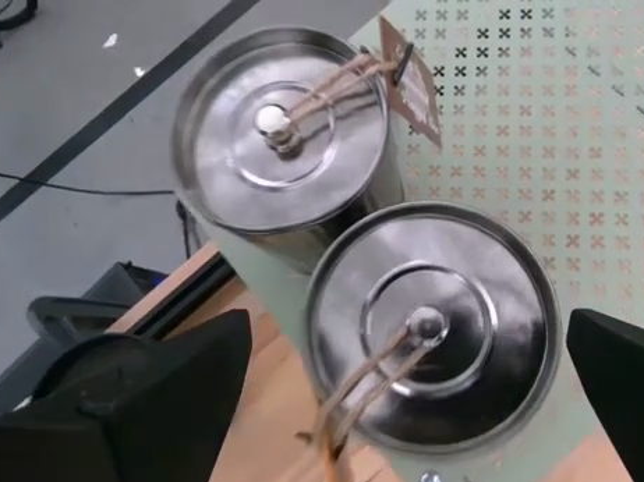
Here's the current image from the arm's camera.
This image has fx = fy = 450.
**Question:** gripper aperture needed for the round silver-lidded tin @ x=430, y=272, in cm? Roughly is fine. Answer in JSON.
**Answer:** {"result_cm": 7}

